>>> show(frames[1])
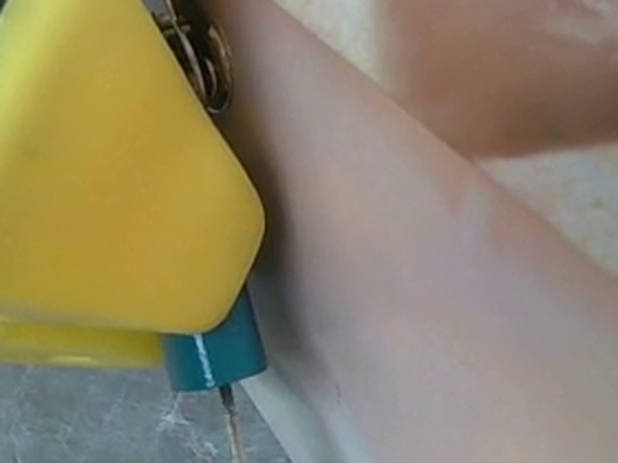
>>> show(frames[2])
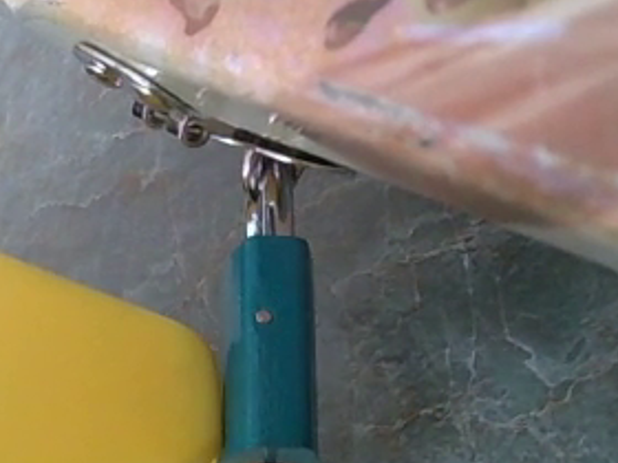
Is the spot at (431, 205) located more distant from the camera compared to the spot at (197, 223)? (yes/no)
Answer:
no
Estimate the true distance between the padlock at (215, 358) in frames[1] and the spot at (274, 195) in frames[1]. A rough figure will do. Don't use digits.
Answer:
nineteen millimetres
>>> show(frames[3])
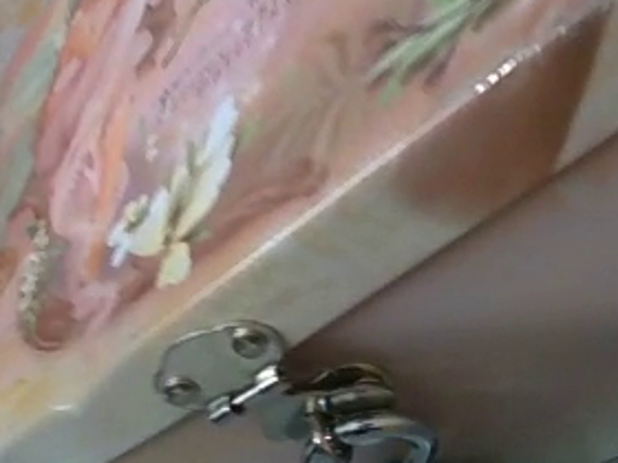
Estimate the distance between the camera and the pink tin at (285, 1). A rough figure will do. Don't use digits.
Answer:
one hundred thirty-two millimetres
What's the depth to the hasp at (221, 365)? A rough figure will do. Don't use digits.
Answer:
one hundred nineteen millimetres
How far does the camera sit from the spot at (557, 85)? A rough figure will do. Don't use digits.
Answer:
eighty-six millimetres
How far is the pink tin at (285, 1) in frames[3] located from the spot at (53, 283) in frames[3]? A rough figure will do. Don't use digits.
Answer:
sixty-seven millimetres
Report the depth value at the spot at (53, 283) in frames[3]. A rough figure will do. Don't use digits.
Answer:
one hundred fifty-six millimetres
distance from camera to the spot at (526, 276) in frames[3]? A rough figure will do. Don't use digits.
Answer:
one hundred eleven millimetres
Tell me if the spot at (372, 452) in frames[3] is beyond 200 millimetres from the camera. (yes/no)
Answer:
no
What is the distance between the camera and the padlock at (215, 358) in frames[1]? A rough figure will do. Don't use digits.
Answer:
ninety-one millimetres
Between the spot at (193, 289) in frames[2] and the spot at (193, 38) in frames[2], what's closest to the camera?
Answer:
the spot at (193, 38) in frames[2]
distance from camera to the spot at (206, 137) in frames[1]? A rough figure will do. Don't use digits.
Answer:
eighty-three millimetres
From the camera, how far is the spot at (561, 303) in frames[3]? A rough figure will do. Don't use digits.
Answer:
one hundred sixteen millimetres
